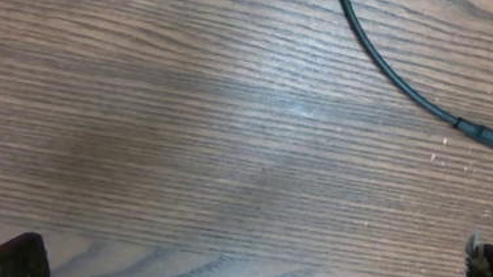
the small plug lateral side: right
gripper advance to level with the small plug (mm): 129
